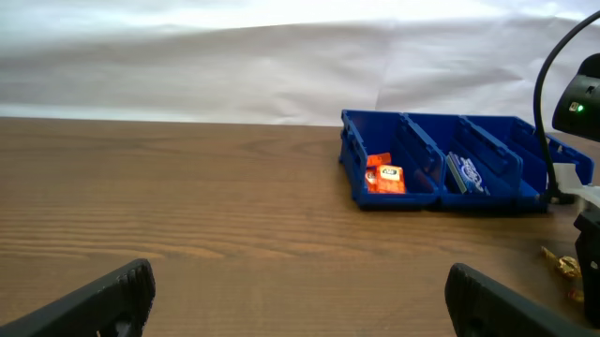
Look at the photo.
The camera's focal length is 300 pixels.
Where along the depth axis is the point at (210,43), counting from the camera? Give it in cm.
Somewhere near 53.4 cm.
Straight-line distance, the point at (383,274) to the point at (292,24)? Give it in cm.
approx 42.7 cm
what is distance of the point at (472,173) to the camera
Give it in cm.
Roughly 41.7 cm.
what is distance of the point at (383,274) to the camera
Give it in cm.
31.2 cm, roughly.
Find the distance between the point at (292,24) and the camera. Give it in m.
It's about 0.523 m away.
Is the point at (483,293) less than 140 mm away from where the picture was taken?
yes
